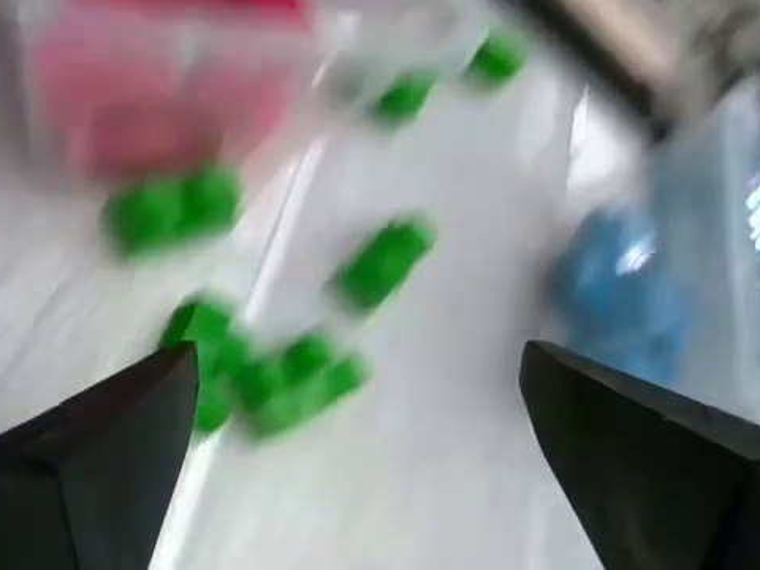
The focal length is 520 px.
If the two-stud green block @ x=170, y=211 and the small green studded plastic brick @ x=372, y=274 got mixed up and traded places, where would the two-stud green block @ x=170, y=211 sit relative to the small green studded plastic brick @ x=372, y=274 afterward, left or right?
right
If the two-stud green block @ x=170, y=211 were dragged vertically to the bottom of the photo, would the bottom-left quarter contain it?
yes
